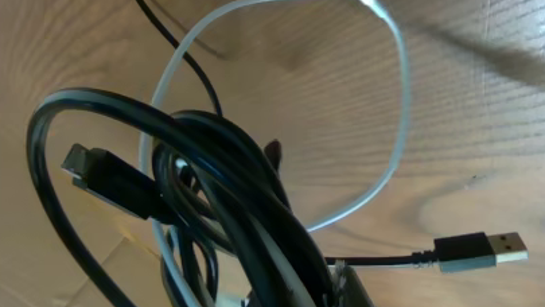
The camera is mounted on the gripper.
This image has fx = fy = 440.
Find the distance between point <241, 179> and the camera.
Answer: 86 millimeters
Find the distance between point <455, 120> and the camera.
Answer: 214 millimeters
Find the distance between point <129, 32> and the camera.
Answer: 333 millimeters
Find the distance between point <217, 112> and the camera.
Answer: 338 millimeters
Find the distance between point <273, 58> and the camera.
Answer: 259 millimeters
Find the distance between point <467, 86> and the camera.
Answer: 195 millimeters
